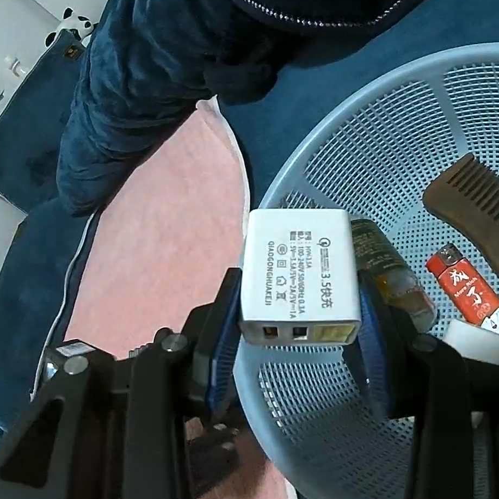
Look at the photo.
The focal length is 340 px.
- Does the white USB charger block seen at (300, 278) stretch wider than 0.8 inches?
= yes
- What's the depth of the white USB charger block seen at (300, 278) in this frame? (in inches) Number only.
= 4.2
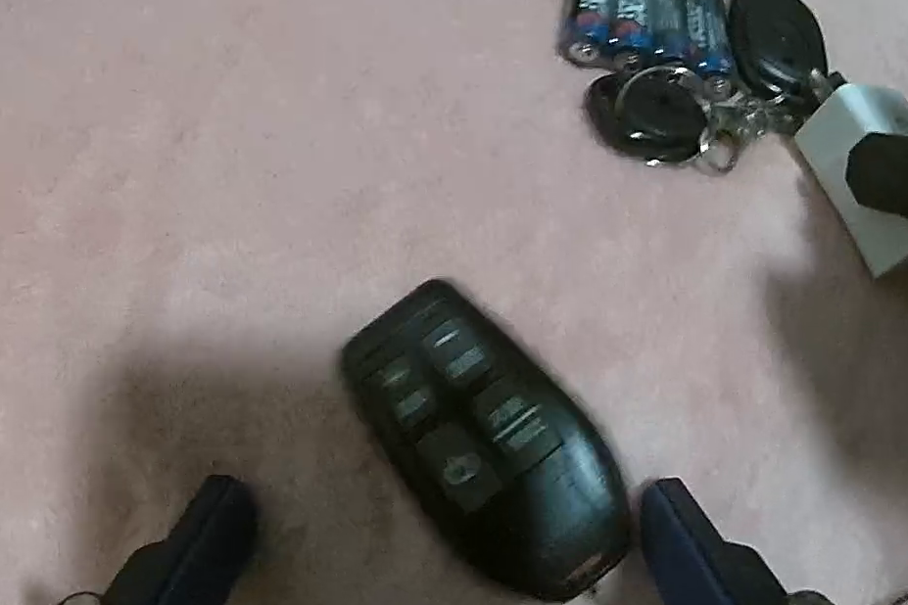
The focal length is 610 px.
- What's the depth of the black remote fob seen at (487, 450) in this frame? (in inches) Number only.
= 4.0
